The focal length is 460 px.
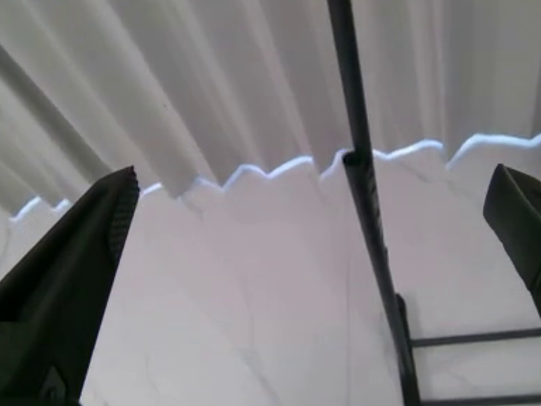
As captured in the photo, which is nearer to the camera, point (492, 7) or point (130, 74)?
point (492, 7)

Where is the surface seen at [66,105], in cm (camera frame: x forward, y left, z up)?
(134.9, 60.3, 29.0)

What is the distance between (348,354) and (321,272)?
0.243 meters

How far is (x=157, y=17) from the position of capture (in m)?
1.110

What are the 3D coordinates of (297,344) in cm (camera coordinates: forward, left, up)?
(118.7, -7.0, -36.5)

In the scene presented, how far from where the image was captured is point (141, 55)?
119.0cm

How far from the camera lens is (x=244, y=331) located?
4.105 ft

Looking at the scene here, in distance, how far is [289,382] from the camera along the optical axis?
44.59 inches

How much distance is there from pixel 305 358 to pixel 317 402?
11.0cm

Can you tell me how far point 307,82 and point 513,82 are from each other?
1.751 feet

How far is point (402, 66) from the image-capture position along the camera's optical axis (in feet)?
3.846

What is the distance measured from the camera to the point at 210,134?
1414 millimetres

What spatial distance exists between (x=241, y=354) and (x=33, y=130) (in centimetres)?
92.5

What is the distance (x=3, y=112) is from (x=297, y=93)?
34.87 inches

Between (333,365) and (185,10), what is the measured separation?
3.064 feet

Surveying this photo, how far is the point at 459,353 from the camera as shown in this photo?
106.3cm

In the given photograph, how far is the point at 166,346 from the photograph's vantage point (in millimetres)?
1290

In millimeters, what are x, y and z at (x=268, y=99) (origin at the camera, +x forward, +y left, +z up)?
(1301, 7, 295)

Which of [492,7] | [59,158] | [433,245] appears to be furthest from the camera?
[59,158]

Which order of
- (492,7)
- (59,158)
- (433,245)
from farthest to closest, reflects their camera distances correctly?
1. (59,158)
2. (433,245)
3. (492,7)

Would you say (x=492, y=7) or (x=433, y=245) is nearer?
(x=492, y=7)

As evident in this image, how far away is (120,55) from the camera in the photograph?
1.208m

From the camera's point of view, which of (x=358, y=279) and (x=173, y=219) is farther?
(x=173, y=219)
